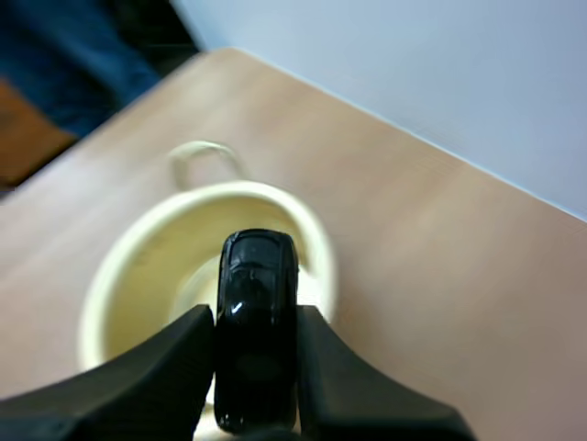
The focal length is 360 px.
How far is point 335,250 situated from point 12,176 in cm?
193.4

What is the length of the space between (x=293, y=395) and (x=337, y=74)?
0.320 m

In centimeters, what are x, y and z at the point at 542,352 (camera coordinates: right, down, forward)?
(14.5, 7.5, 20.6)

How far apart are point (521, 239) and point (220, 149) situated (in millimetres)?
301

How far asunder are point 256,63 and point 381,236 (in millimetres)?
323

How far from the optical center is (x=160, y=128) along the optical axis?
463mm

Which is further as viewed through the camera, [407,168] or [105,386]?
[407,168]

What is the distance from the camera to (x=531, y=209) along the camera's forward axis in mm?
254

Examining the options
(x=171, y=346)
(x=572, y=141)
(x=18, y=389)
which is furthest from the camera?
(x=18, y=389)

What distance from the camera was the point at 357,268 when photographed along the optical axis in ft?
0.891

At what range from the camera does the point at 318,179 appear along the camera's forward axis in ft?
1.089

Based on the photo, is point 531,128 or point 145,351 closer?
point 145,351

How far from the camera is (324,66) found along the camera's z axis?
36.4 centimetres

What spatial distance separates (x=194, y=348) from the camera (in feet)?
0.321

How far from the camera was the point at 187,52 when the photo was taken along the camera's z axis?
1667 millimetres

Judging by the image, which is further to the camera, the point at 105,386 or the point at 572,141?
the point at 572,141

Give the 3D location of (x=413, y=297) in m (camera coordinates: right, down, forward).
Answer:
(0.082, 0.051, 0.247)

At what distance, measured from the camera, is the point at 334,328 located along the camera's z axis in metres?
0.252

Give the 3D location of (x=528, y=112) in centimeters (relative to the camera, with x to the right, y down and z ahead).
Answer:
(14.2, -6.8, 21.4)

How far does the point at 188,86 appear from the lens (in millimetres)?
499

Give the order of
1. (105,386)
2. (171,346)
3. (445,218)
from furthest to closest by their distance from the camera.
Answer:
(445,218)
(171,346)
(105,386)

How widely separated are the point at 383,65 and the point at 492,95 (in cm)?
9.6

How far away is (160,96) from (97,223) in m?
0.217
